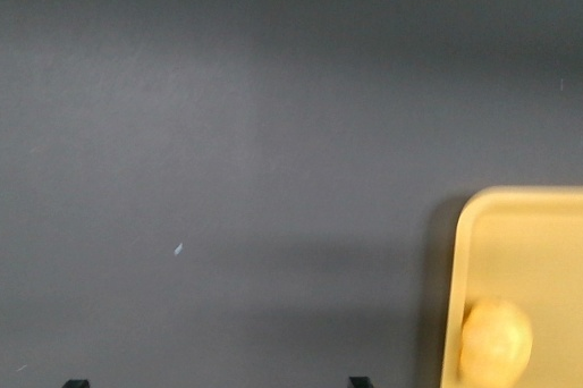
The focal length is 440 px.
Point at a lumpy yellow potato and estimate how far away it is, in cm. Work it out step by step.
Position in the image: (498, 329)
Opposite edges: (462, 344), (531, 349)
Size in pixels = √((531 − 462)² + (349 − 344)²) = 69 px
True size ≈ 6.2 cm
Distance from the camera = focal length × true size / size in pixels = 440 × 6.2 / 69 = 39.5 cm
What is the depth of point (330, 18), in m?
0.409
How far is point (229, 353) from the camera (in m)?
0.472
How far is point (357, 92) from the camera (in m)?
0.421
